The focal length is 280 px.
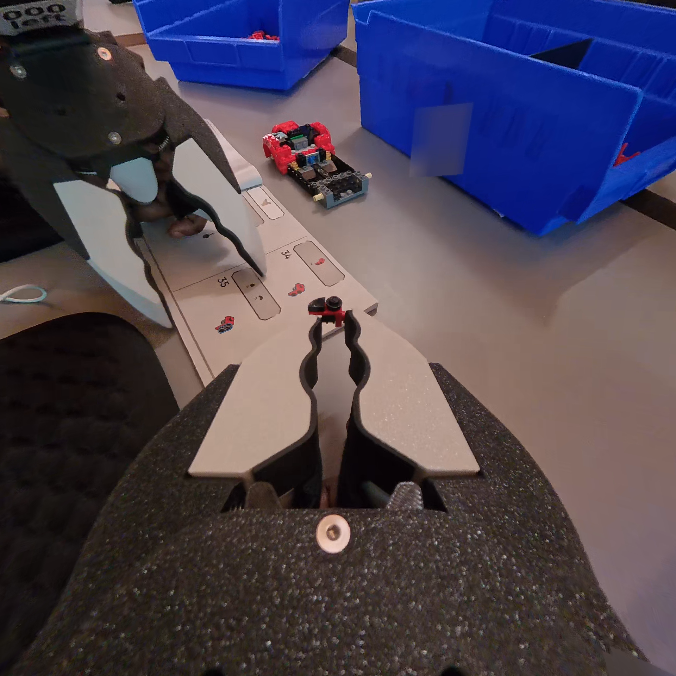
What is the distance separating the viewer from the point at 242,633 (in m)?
0.040

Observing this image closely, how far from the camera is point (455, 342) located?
19.4 cm

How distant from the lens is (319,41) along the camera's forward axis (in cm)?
43.1

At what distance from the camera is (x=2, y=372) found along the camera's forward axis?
156 mm

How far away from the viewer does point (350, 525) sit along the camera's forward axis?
2.00 inches

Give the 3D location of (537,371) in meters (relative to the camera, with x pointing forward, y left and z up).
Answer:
(0.183, -0.129, -0.021)

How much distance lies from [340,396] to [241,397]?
0.096 m

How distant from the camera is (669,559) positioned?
5.20 inches

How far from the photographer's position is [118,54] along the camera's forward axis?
0.156 m

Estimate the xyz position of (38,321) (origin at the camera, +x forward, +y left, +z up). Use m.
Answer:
(0.196, 0.206, 0.012)

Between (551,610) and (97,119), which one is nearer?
(551,610)

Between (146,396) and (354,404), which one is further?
(146,396)

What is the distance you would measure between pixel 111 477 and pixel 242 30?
0.745 m

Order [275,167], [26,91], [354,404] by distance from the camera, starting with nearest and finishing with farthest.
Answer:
[354,404]
[26,91]
[275,167]

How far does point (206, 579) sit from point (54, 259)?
29.4 centimetres

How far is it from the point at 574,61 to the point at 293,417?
0.465m

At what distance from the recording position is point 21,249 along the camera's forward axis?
0.225 meters

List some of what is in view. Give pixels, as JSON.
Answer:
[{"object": "instruction booklet", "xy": [329, 289]}]
